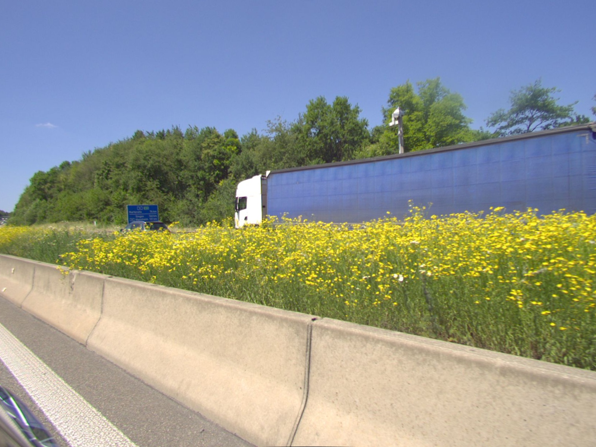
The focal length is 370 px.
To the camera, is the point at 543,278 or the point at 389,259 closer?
the point at 543,278

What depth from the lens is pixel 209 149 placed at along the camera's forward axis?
63.3m

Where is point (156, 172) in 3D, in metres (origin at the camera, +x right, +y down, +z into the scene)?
(-26.60, -9.34, 71.04)

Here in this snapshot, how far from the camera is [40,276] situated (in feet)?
22.3

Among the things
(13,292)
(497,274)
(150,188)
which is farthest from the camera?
(150,188)

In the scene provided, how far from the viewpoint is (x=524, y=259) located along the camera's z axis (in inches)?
87.9

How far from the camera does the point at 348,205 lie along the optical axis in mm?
15420

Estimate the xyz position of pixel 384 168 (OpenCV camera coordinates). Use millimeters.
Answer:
(3365, -2073, 14318)

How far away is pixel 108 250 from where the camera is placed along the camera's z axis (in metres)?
6.18

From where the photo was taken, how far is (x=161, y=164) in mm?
69821

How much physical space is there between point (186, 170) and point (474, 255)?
247 ft

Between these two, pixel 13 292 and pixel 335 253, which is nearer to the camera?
pixel 335 253

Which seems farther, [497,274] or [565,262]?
[497,274]

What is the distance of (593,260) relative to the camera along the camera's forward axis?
1839 mm

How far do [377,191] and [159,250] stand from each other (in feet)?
34.7

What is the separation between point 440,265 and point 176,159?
75780mm

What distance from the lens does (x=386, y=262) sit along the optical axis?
10.4 feet

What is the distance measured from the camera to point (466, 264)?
8.76 ft

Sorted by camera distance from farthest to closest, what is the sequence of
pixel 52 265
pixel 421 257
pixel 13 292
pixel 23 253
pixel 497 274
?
pixel 23 253
pixel 13 292
pixel 52 265
pixel 421 257
pixel 497 274

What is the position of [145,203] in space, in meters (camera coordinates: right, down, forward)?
(-27.74, -3.63, 68.80)

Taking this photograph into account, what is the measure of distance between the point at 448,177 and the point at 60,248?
1133 cm

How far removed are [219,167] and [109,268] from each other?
5806 centimetres

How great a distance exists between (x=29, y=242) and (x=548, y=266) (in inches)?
481
